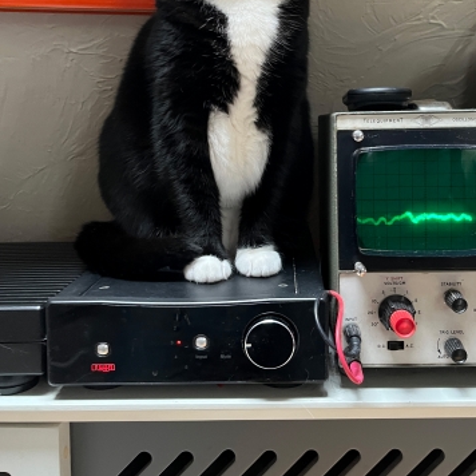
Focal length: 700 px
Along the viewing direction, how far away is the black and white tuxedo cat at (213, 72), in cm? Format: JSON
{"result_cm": 62.3}

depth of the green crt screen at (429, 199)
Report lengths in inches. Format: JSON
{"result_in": 21.2}

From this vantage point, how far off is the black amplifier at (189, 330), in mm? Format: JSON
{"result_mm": 516}

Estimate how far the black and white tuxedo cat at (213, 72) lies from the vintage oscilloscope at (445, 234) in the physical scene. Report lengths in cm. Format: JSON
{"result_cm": 24.6}

